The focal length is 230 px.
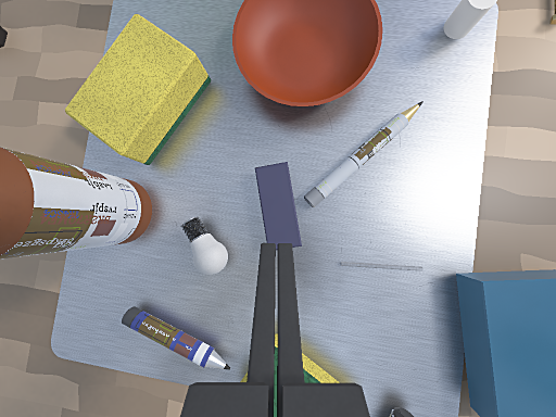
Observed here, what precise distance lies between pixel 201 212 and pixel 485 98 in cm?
25.9

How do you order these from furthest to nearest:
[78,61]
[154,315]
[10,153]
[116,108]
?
[78,61]
[154,315]
[116,108]
[10,153]

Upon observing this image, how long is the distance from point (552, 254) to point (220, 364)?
0.28 meters

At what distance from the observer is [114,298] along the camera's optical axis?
20.7 cm

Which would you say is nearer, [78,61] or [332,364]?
[332,364]

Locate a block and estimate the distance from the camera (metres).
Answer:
(278, 204), 0.181 metres

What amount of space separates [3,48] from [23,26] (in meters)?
0.03

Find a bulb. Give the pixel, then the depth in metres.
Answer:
(204,248), 0.178 metres

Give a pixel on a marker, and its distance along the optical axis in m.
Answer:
[361,156], 0.184 m

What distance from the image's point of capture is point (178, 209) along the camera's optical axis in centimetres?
20.7

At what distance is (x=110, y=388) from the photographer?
0.20 meters

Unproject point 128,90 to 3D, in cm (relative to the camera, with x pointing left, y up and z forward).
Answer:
(11.7, 9.2, 18.0)

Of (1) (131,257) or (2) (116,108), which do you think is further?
(1) (131,257)

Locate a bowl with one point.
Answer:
[306,47]

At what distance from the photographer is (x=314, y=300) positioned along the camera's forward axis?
19.3 centimetres

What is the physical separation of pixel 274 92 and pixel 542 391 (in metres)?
0.28

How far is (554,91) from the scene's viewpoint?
188mm

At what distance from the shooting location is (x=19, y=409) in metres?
0.21

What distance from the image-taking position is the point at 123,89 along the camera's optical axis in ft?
0.59

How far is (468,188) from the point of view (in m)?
0.19

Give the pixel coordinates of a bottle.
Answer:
(65, 206)

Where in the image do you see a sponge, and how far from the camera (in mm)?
[139, 91], 179 mm

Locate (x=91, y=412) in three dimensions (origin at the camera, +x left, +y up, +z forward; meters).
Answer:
(0.166, -0.181, 0.204)
